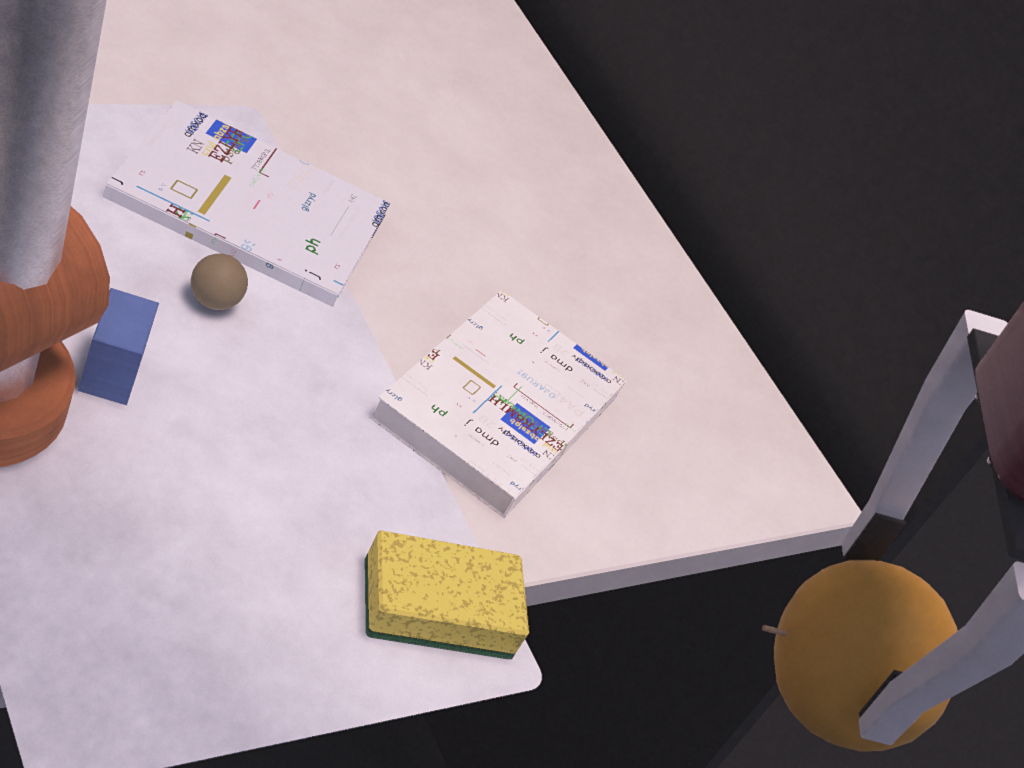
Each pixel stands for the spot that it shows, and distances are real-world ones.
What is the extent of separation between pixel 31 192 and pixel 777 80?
69.0cm

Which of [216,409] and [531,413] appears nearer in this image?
[216,409]

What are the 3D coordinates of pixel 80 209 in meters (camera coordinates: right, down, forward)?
(-0.311, -0.126, 1.196)

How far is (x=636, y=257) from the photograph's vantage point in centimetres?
140.3

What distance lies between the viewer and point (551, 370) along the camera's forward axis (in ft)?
4.031

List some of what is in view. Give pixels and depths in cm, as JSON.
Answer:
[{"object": "sponge", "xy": [445, 595], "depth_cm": 103.4}]

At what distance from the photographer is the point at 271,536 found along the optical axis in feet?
3.462

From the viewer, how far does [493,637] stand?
1037 mm

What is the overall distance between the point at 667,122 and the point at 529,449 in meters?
0.453

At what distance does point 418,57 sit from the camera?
1.490m

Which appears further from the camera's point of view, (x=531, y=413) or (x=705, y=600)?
(x=705, y=600)

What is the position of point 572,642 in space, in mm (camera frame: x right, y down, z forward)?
(62, 264, 1696)

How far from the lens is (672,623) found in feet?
5.096

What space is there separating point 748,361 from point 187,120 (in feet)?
1.604

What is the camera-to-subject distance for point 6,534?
98.4cm

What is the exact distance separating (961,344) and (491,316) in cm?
60.8

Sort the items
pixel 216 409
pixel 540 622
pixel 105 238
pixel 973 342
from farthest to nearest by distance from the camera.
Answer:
pixel 540 622
pixel 105 238
pixel 216 409
pixel 973 342

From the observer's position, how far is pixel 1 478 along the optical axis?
101.0 cm
